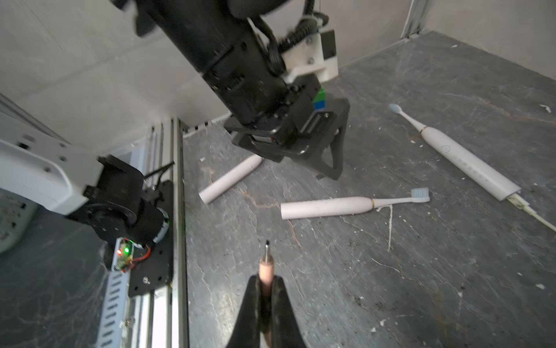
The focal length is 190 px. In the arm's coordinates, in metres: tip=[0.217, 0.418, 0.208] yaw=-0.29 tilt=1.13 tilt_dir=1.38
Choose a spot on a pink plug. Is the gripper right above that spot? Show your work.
Pink plug: at (267, 263)
Spot straight below the gripper: (269, 285)
Offset right in the picture ≈ 0.003 m
Offset up in the picture ≈ 0.005 m
Picture right, in the arm's axes = (cos(yaw), sin(yaw)) = (cos(-0.29), sin(-0.29)) = (0.958, -0.286)
Picture up, in the arm's axes = (-sin(yaw), cos(yaw)) = (0.286, 0.958)
Move = offset right · picture right + offset up · picture up = 0.003 · (0.958, -0.286) + 0.005 · (0.286, 0.958) = (0.004, 0.004) m
New position = tip + move = (0.217, 0.418) + (0.004, 0.004) = (0.221, 0.422) m
Length of the move = √(0.004² + 0.004²) = 0.006 m
Lined up (within 0.02 m)? 0.006 < 0.02, so yes
